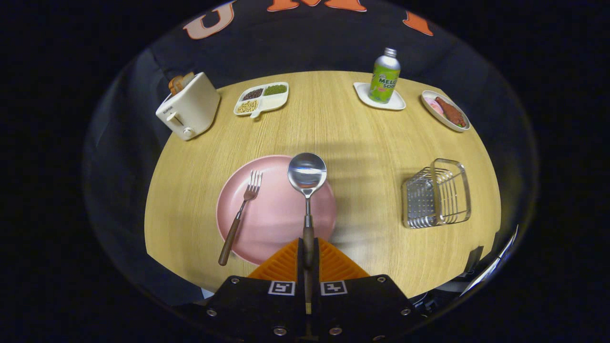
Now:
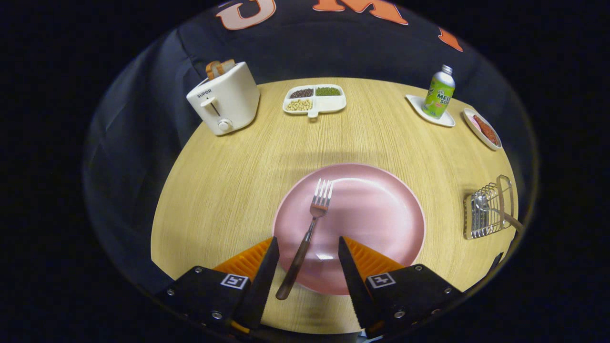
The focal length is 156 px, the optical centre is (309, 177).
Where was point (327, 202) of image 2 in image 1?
[257, 189]
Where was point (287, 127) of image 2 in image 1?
[236, 128]
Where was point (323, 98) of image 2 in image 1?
[269, 97]
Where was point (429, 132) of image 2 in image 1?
[369, 118]
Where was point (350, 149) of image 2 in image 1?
[282, 143]
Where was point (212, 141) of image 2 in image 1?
[181, 145]
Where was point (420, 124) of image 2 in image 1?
[360, 111]
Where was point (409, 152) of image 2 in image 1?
[339, 140]
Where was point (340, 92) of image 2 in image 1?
[286, 89]
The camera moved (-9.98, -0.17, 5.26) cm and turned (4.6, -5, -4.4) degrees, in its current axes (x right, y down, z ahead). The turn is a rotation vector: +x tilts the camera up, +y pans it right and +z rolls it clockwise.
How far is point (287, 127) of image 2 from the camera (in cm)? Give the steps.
Same point in image 1: (236, 128)
Lens distortion: too large to triangulate
Depth by eye ≈ 33.8 cm
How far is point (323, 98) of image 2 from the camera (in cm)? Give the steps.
Same point in image 1: (269, 97)
Lens distortion: too large to triangulate
Depth by eye ≈ 35.7 cm
